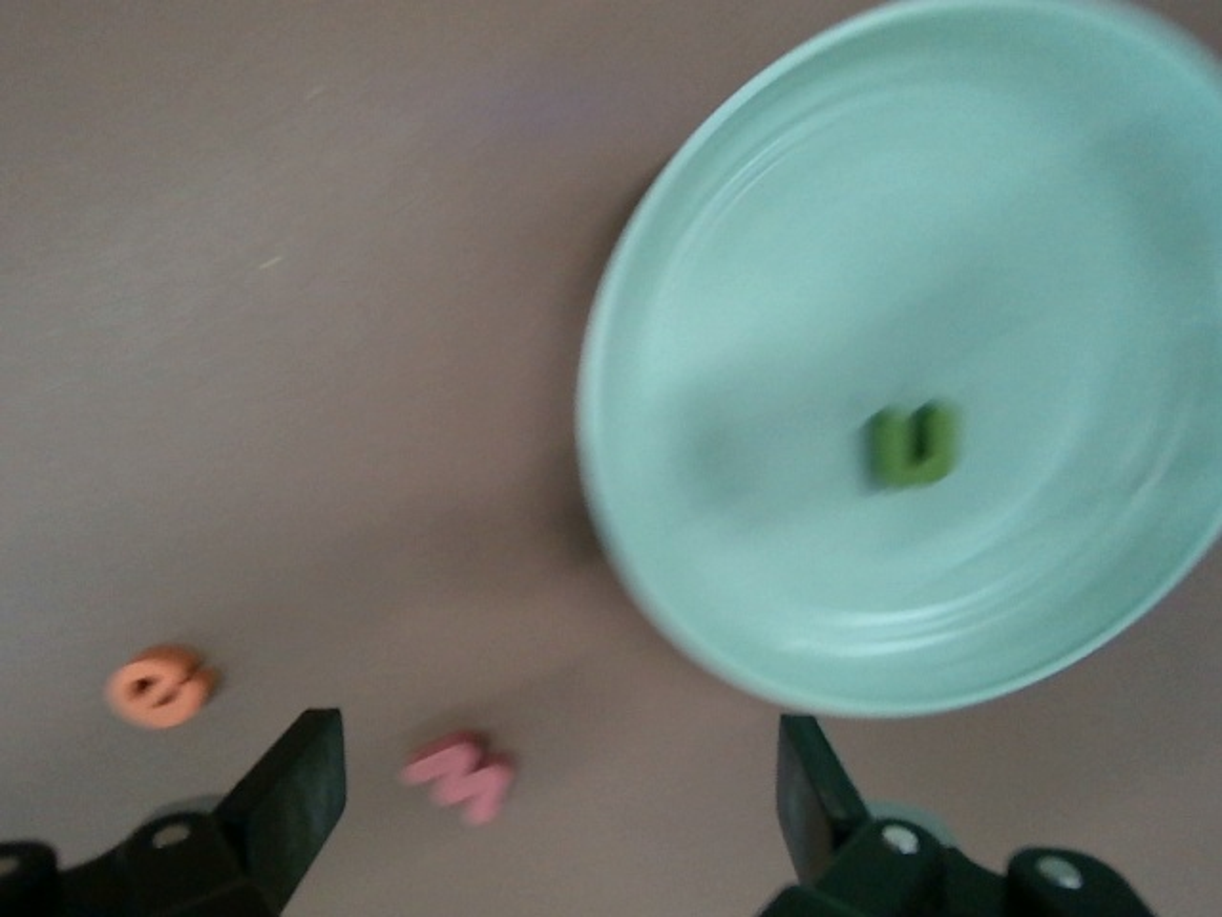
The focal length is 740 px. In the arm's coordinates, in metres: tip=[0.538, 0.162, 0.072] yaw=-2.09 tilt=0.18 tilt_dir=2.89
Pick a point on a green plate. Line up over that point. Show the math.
Green plate: at (957, 205)
Going straight down, the gripper lands at: (567, 577)
Offset right in the image ~ 0.112 m
Offset up in the image ~ 0.112 m
Image right, in the arm's axes = (cos(yaw), sin(yaw)) = (cos(-2.09), sin(-2.09)) = (-0.496, -0.868)
Image up, in the arm's axes = (-sin(yaw), cos(yaw)) = (0.868, -0.496)
Move = offset right * image right + offset up * image up = 0.112 * (-0.496, -0.868) + 0.112 * (0.868, -0.496) = (0.042, -0.153) m
Target = tip + move = (0.538, 0.162) + (0.042, -0.153) = (0.580, 0.009) m
Length of the move = sqrt(0.042**2 + (-0.153)**2) = 0.159 m
Lined up to begin with (within 0.02 m)? 0.159 >= 0.02, so no
